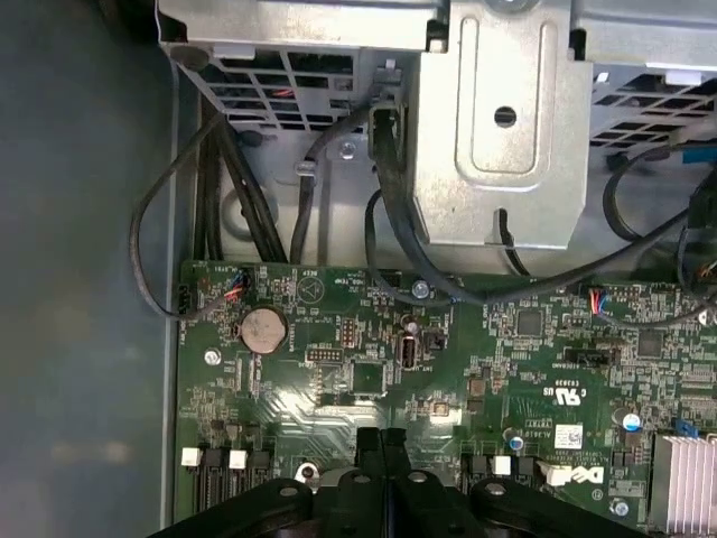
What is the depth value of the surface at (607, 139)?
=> The camera is 19.5 centimetres from the surface at (607, 139).
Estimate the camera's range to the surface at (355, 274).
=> It's about 20.4 centimetres away.
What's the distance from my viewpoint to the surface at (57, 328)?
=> Depth: 11.8 centimetres.
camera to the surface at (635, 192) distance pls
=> About 22.0 centimetres.
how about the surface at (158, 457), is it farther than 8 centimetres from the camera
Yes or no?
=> yes
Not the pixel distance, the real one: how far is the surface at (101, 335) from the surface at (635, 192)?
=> Best guess: 24.3 centimetres.
